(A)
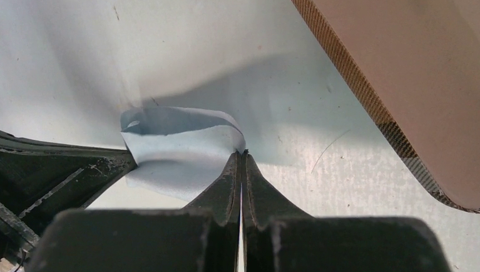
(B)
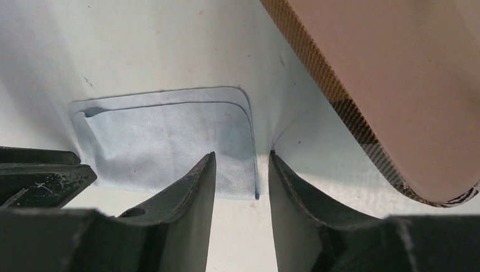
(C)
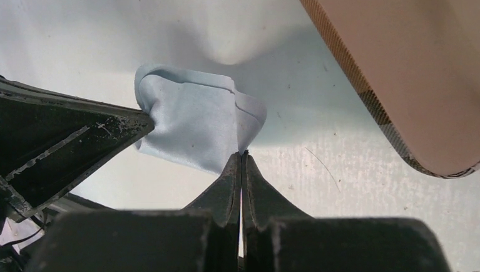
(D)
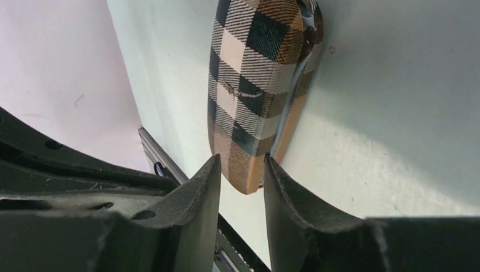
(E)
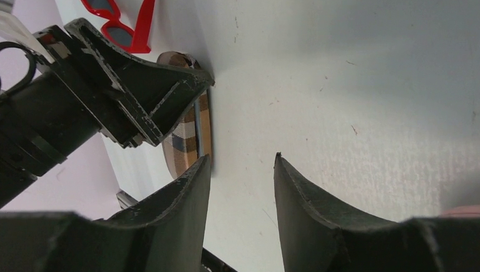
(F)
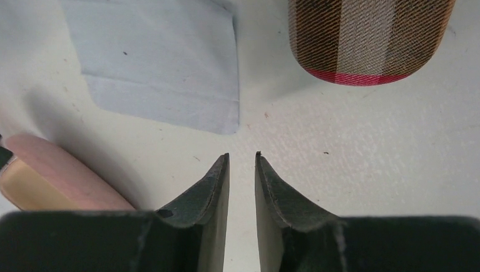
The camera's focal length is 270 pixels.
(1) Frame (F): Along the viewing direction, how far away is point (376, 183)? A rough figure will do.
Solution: 0.18 metres.
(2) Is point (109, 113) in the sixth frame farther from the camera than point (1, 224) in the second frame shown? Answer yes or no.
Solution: Yes.
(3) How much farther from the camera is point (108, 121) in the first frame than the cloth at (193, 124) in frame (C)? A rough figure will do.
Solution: 0.07 metres.
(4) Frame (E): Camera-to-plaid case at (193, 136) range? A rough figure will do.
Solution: 0.27 metres.
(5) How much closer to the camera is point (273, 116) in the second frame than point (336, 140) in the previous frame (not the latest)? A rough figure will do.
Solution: 0.04 metres.
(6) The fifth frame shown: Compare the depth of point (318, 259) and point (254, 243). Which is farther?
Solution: Point (254, 243).
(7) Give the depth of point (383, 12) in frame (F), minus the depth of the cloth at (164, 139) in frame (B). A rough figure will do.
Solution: -0.08 metres.
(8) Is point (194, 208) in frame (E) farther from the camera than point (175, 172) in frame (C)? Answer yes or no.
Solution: No.
